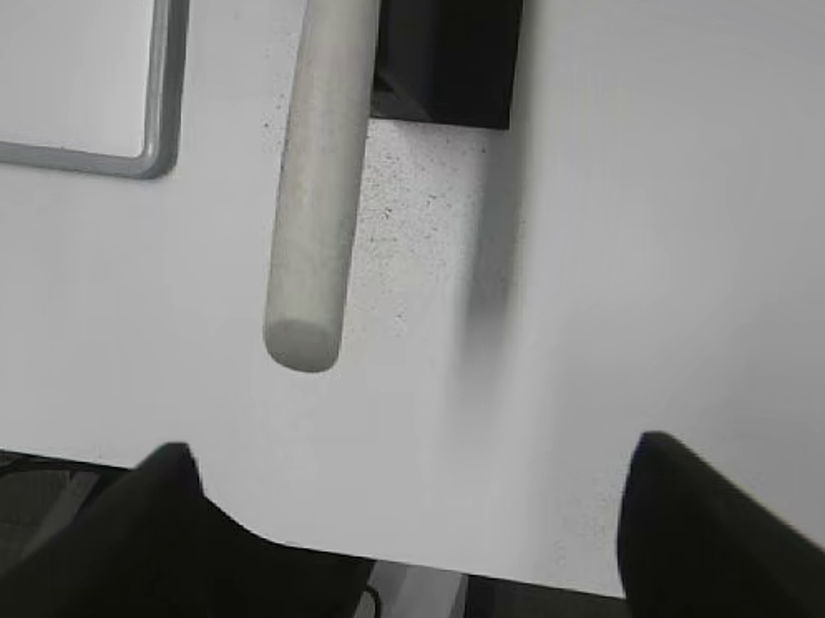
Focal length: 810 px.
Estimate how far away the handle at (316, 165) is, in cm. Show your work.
Actual size: about 1.8 cm
Opposite edges: (282, 162), (361, 171)
Size in pixels = sqrt((361 - 282)^2 + (171 - 162)^2) = 80 px
Distance = focal length * actual size / size in pixels = 810 * 1.8 / 80 = 18.2 cm
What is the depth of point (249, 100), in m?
0.33
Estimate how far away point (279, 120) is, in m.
0.33
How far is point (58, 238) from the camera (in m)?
0.35
